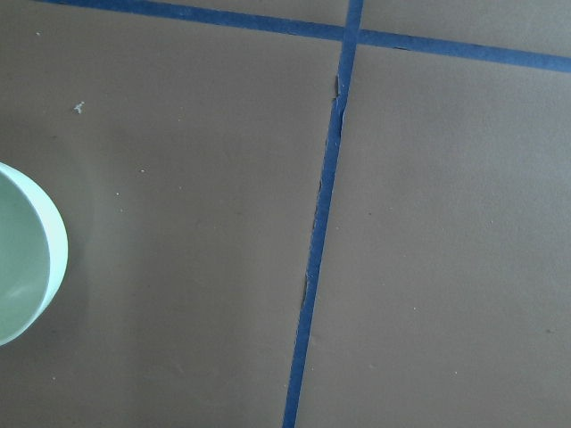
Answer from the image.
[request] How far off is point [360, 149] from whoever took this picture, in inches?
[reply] 11.8 in.
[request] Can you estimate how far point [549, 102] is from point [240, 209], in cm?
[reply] 23.2 cm.
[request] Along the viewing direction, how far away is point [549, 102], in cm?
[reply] 28.8 cm.
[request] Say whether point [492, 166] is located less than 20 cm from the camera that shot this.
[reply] No.
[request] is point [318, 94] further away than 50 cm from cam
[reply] No.
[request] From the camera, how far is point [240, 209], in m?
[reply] 0.310 m.
